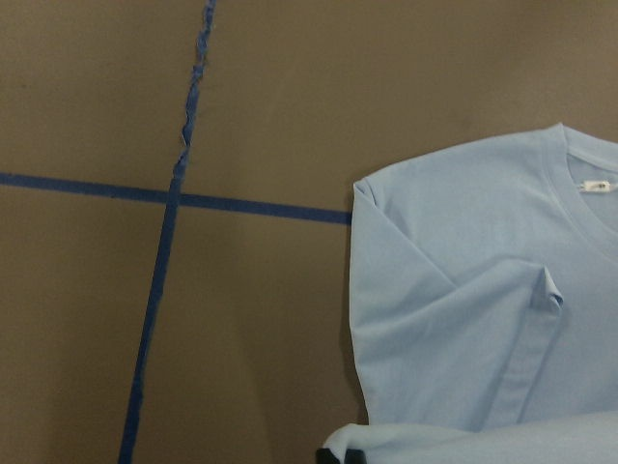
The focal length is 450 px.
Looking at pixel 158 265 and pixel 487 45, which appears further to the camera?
pixel 487 45

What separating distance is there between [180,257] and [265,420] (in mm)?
136

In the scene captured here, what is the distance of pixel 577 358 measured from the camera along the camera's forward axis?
32.0cm

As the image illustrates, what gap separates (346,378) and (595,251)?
20.9 cm

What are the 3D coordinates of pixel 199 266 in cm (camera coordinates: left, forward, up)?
(8.4, 34.3, -2.4)

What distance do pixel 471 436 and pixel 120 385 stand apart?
24.2 cm

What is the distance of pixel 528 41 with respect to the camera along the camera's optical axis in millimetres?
373

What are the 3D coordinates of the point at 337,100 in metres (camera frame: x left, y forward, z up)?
(-0.023, 0.367, 0.110)

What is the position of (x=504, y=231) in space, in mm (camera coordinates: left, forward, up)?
(-147, 339, 2)

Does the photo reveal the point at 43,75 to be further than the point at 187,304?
Yes

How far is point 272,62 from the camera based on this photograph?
37.5 cm

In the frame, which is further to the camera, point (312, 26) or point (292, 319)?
point (312, 26)

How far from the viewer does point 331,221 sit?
0.348m

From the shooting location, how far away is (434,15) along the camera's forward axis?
37.9cm

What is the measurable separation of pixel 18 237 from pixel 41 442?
15.4cm

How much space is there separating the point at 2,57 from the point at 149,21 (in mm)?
129

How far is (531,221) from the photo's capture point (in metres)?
0.340

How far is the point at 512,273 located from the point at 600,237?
7.4cm

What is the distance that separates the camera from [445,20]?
378mm

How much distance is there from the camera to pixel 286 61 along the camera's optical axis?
0.375m

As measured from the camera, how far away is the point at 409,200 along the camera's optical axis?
1.130 ft
